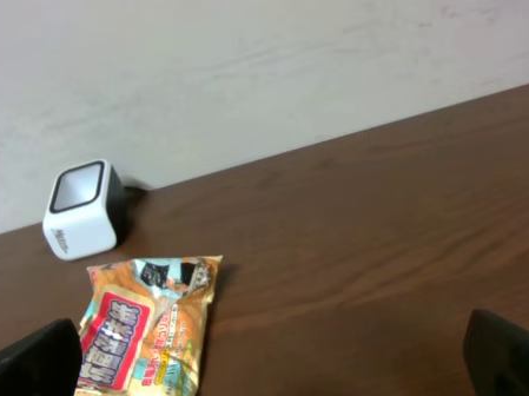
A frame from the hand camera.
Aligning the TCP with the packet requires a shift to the left.
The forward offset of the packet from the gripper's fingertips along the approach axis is 18 centimetres.
